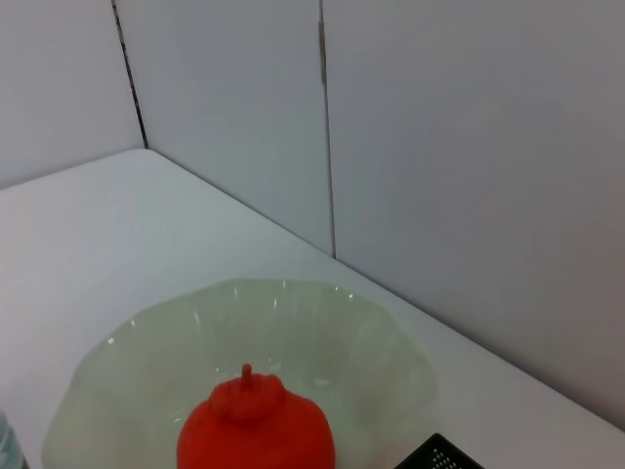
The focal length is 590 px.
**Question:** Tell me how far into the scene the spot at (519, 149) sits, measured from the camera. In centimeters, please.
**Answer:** Maybe 34.6 cm.

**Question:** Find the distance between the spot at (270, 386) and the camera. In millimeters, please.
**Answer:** It's 318 mm away.

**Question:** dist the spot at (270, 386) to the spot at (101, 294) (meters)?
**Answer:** That's roughly 0.270 m.

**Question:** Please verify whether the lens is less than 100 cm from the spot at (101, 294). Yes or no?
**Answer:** yes

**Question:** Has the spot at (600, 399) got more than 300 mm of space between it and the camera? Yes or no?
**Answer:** yes

